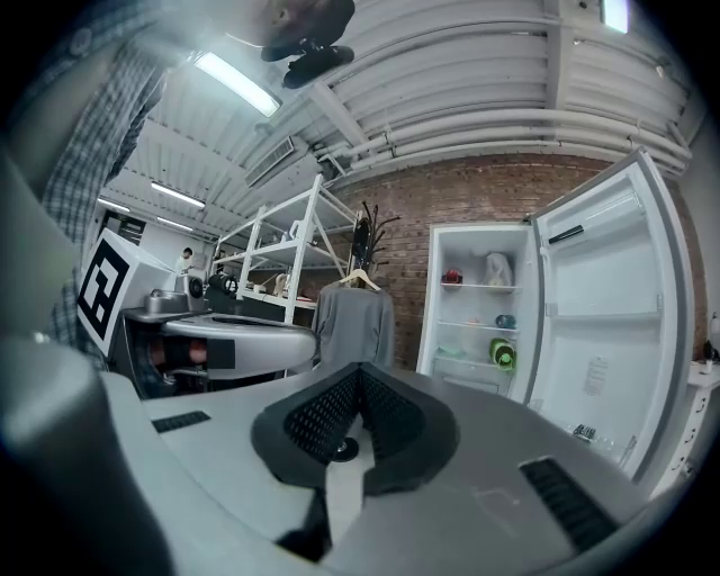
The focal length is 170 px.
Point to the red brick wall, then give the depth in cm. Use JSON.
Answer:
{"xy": [450, 197], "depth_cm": 128.3}

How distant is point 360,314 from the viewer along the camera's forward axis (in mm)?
960

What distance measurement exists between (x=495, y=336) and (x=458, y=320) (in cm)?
25.3

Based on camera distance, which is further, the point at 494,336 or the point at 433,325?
the point at 494,336

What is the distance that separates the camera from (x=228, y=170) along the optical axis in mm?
2110

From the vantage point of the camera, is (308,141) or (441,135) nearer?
(441,135)

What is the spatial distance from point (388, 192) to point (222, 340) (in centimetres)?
188.6

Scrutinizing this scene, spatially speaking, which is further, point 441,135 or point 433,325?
point 441,135

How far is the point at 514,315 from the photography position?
0.70 meters

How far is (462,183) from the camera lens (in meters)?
1.24

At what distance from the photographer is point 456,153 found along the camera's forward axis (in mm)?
1256

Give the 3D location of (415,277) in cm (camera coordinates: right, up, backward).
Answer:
(45.3, 5.0, -134.8)

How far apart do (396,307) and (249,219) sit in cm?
450.4

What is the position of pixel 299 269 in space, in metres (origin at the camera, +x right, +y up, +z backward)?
(-0.403, 0.094, -1.095)

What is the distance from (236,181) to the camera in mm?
2498

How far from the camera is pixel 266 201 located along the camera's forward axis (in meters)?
3.16

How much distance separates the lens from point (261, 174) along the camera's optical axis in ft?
6.38

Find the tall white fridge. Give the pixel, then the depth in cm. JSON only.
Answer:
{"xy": [478, 242], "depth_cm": 73.9}

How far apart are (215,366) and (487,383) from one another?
3.064ft
